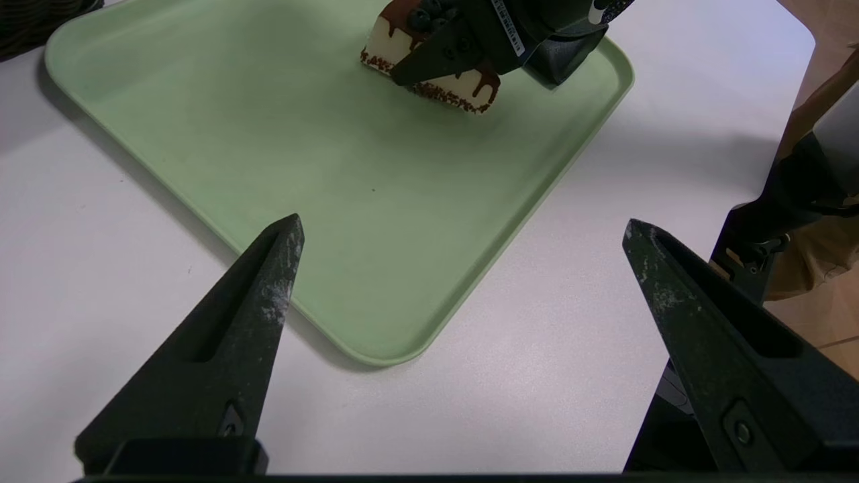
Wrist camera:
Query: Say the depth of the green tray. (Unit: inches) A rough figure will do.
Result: roughly 11 in
